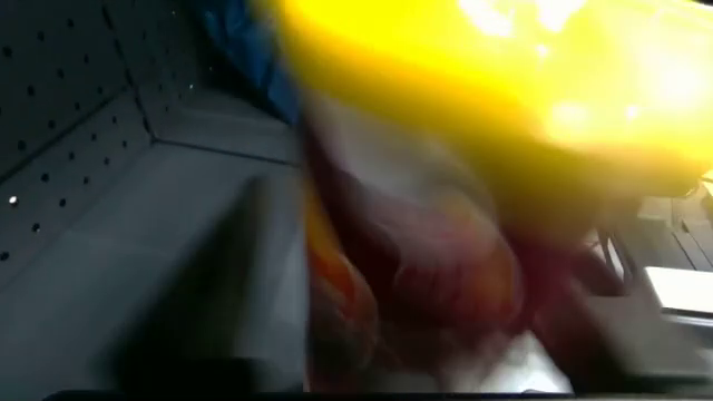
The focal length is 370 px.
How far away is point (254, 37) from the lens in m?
0.297

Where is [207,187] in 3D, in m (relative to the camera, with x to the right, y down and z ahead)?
(-0.104, -0.015, 0.264)

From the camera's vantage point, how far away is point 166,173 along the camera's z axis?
10.56 inches

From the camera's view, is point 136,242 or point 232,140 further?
point 232,140

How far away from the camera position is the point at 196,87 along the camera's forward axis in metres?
0.351

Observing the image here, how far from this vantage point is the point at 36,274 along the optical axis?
0.199m

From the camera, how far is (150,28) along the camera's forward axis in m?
0.300

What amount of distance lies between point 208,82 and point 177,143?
0.313 feet

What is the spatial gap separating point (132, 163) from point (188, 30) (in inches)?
5.48

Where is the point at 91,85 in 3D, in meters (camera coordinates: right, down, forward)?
(-0.176, -0.084, 0.247)

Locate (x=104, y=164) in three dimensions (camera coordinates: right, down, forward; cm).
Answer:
(-18.0, -3.2, 26.4)

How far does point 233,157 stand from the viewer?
0.293m

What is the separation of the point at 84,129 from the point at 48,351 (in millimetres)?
146

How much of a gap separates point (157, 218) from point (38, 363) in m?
0.096

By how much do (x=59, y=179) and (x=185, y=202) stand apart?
7.5 cm

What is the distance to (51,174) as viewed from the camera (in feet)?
0.739

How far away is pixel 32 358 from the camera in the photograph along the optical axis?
170mm

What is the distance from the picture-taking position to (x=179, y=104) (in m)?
0.331

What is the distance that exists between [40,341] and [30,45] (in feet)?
0.523

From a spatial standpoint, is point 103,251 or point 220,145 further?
point 220,145
